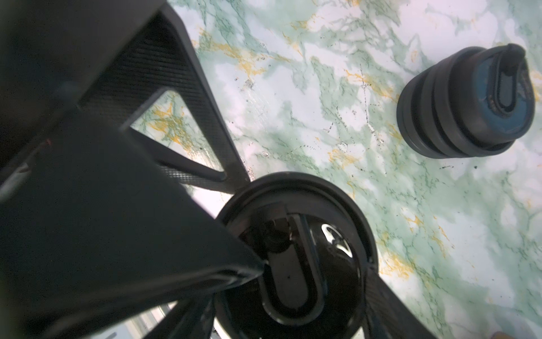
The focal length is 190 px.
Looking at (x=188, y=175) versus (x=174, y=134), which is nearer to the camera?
(x=188, y=175)

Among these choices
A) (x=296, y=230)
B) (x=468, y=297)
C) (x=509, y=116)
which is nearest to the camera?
(x=296, y=230)

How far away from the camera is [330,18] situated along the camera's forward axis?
20.8 centimetres

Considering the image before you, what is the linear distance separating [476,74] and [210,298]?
0.222m

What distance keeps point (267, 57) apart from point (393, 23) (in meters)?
0.141

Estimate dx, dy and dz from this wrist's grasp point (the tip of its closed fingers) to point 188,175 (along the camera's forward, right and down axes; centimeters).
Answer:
(0.3, -4.9, -4.5)

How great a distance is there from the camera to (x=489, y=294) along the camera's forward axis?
0.199 m

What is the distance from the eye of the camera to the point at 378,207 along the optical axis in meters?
0.204

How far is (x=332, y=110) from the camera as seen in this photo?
0.678 ft

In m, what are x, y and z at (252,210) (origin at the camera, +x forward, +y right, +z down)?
(0.083, -0.015, 0.019)

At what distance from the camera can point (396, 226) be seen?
0.203 m

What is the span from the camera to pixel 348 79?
207 mm

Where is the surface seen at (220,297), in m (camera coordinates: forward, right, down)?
(0.084, -0.029, 0.055)

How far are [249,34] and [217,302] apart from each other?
0.757 feet

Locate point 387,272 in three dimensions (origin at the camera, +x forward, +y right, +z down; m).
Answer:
(0.202, 0.108, 0.109)

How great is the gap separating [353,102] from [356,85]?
0.018 meters

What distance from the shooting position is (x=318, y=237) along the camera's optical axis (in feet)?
0.271

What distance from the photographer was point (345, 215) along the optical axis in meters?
0.092

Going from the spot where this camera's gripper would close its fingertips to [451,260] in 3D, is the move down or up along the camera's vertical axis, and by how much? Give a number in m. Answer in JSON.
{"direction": "down", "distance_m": 0.046}

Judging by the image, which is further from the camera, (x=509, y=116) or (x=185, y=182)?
(x=509, y=116)

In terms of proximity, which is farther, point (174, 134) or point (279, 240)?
point (174, 134)

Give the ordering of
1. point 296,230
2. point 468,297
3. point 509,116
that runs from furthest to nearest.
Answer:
point 468,297
point 509,116
point 296,230

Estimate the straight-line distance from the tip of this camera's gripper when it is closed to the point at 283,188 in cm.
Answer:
3.9

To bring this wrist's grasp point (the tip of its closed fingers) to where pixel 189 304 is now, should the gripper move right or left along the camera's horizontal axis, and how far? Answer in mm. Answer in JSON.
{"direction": "left", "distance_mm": 32}

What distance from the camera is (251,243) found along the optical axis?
0.082 metres

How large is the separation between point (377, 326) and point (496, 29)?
30.4 cm

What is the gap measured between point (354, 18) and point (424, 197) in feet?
0.649
